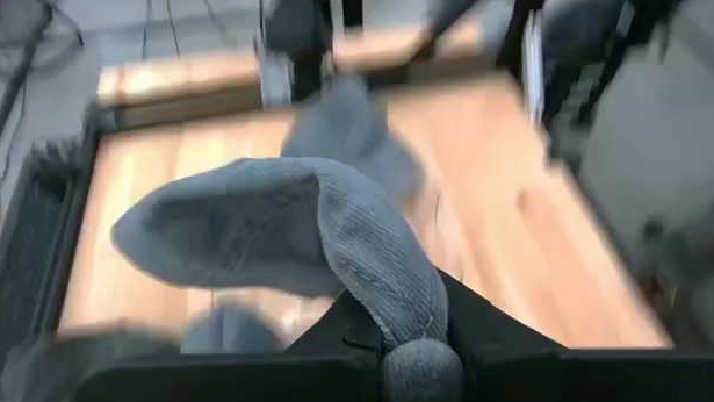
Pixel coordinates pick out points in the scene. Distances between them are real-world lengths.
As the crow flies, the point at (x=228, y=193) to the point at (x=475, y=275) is 41.4 cm.
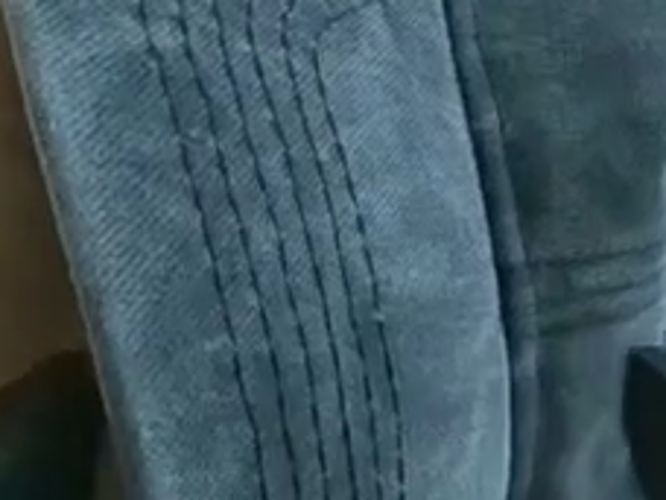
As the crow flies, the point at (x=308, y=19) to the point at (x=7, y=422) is 6.0 cm.
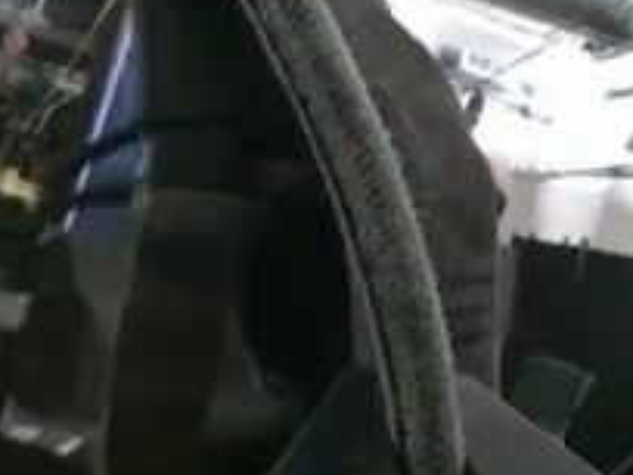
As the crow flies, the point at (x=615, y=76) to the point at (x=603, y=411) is 172.8 cm.
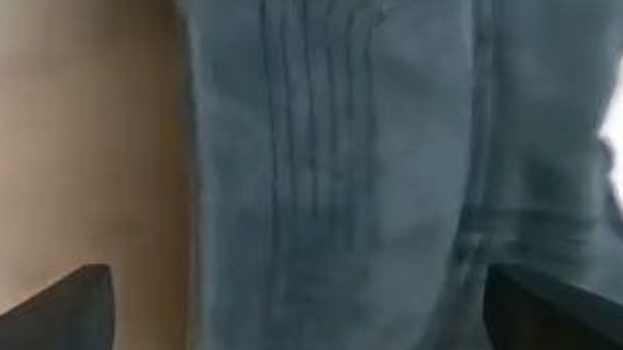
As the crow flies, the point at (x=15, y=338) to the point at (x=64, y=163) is 7.2 cm.
